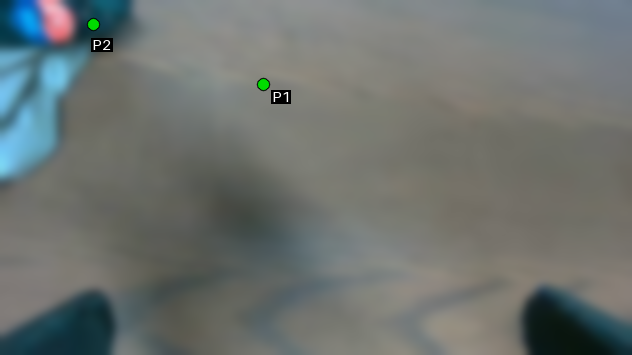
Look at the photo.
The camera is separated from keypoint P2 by 13 inches.
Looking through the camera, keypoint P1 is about 16 inches away.
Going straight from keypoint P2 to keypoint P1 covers 6 inches.
